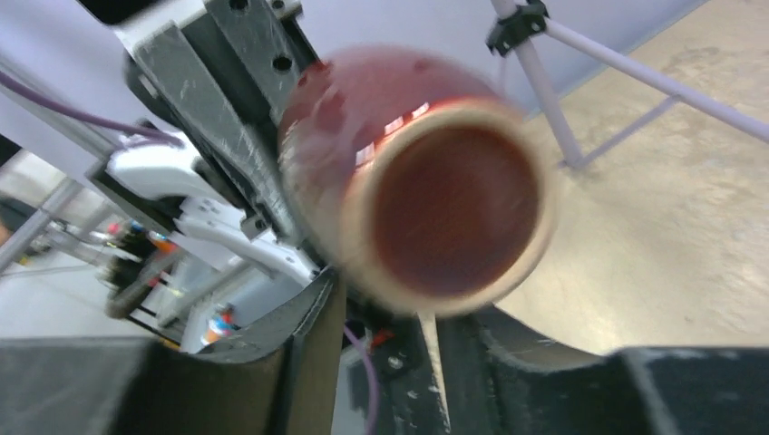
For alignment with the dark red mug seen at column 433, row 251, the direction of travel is right.
